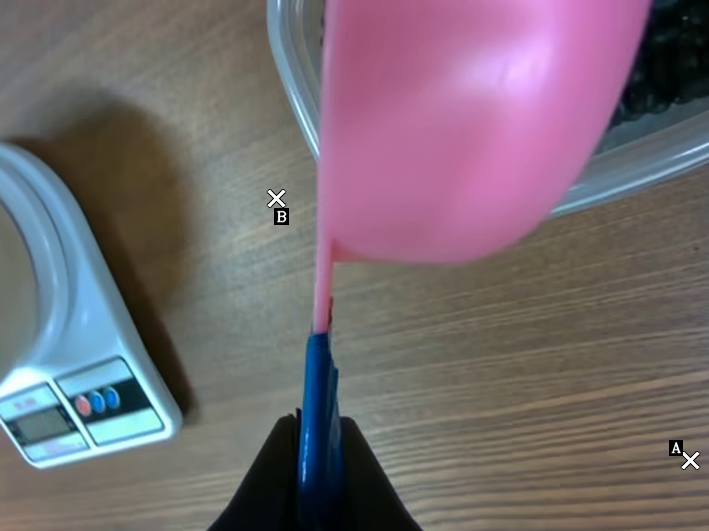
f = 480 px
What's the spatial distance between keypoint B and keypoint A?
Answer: Keypoint A lies at a distance from keypoint B of about 9.0 inches.
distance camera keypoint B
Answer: Looking through the camera, keypoint B is about 9.8 inches away.
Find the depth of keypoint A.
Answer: Keypoint A is at a depth of 8.8 inches.
